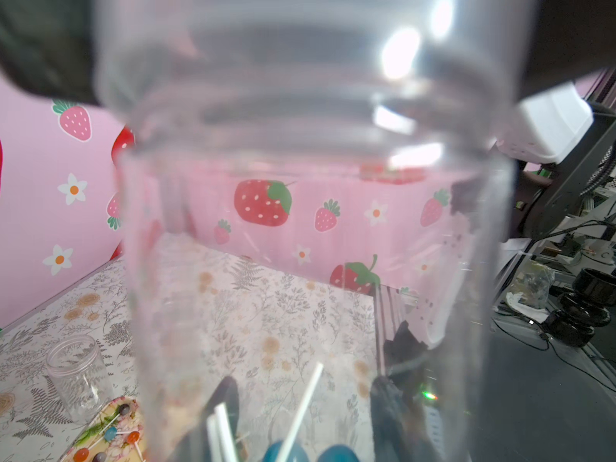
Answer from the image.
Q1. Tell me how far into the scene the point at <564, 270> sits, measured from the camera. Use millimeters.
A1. 904 mm

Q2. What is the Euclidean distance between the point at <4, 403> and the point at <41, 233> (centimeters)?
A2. 28.7 cm

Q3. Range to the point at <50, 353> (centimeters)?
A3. 43.5 cm

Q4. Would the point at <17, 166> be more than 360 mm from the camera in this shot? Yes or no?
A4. yes

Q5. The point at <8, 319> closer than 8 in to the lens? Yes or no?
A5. no

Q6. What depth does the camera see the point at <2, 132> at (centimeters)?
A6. 43.9 cm

